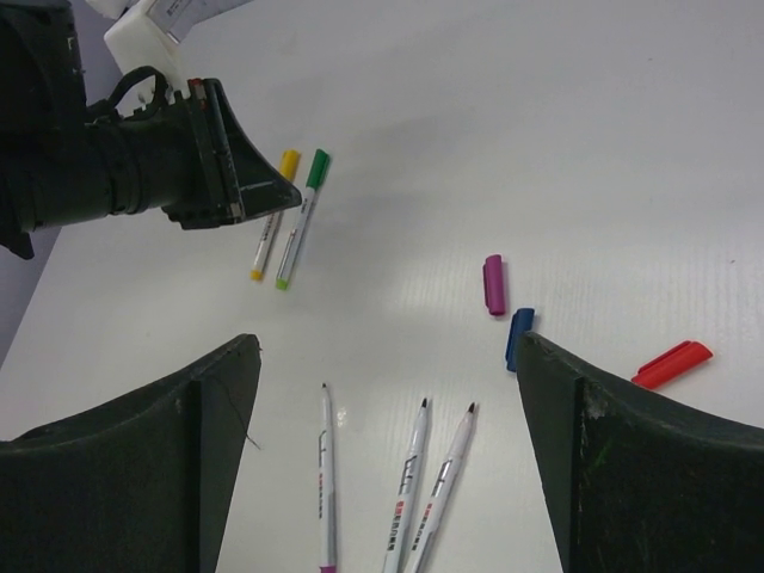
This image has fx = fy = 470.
[request] Suppose a caption reads 'the magenta pen cap near (494, 267) appears on the right side of the red cap near (685, 355)'. Is the caption correct?
[reply] No.
[request] Suppose the green cap near (319, 167) is dragged straight away from the magenta pen cap near (494, 267). Which way does it move in the camera's view, right or left?
[reply] Left.
[request] On a mirror-reversed display of this view, which side of the red cap near (685, 355) would the green cap near (319, 167) show up on, right or left?
[reply] Right.
[request] Sweeping a ruler's edge bottom-to-top across the picture, which object does it meet first, the red cap near (685, 355) or the magenta pen cap near (494, 267)?
[reply] The red cap.
